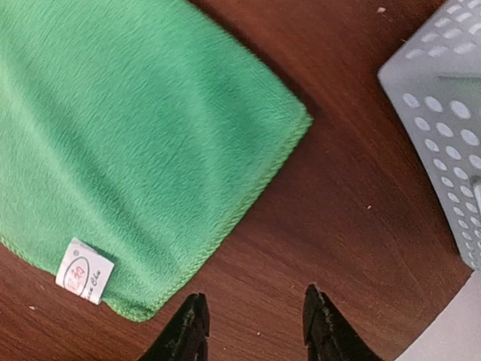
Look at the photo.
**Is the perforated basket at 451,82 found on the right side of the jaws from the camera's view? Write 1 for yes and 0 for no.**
1

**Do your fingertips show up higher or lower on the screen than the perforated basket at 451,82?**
lower

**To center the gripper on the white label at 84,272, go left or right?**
left

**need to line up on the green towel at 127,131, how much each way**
left by 5.7 centimetres / up by 4.3 centimetres

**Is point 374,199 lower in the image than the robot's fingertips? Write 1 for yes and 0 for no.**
0

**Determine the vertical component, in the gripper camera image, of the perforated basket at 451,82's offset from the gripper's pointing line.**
up by 7.2 centimetres

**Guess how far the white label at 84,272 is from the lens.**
12.2 centimetres

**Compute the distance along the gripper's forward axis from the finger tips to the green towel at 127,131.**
5.5 centimetres

